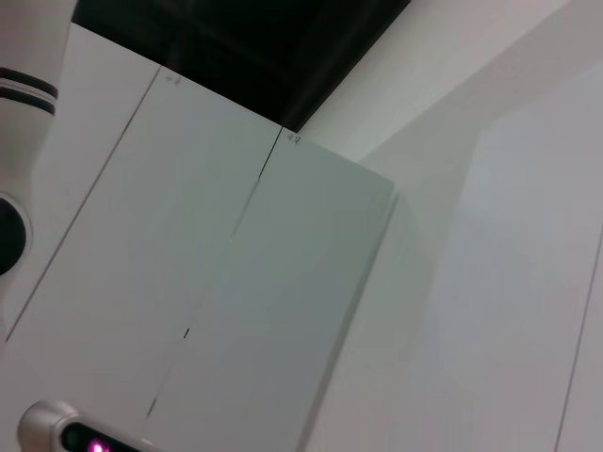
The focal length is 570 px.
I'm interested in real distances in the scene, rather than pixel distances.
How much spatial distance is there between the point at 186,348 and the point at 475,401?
28.19 inches

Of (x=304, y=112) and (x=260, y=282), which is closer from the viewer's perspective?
(x=260, y=282)

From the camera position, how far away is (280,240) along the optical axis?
1410mm

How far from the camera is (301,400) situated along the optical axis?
1333 millimetres

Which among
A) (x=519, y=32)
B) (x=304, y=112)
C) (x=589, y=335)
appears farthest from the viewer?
(x=304, y=112)

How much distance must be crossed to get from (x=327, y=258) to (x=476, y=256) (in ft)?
1.738

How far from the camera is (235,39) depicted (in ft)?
11.224

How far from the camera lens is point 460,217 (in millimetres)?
1060

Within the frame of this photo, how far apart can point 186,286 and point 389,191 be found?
580 millimetres

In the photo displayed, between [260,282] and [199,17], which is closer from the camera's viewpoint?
[260,282]

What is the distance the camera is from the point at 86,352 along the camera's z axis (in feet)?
4.098

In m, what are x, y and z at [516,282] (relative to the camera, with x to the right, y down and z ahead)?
(0.302, 0.078, 0.827)

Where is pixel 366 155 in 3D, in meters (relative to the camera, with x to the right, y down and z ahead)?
(0.194, -0.236, 1.859)

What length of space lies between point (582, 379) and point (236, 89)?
3.348 metres

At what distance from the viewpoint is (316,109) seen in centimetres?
301.8

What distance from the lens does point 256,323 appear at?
1.352m

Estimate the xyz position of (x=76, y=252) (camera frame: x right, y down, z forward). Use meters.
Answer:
(-0.515, 0.055, 1.283)

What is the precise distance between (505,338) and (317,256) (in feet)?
2.226

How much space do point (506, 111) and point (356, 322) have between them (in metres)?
0.577

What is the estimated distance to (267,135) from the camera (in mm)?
1458

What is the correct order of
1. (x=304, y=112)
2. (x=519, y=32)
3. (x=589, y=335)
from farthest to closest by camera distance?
(x=304, y=112)
(x=519, y=32)
(x=589, y=335)

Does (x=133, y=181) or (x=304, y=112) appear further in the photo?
(x=304, y=112)

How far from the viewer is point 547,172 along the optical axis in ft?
2.869
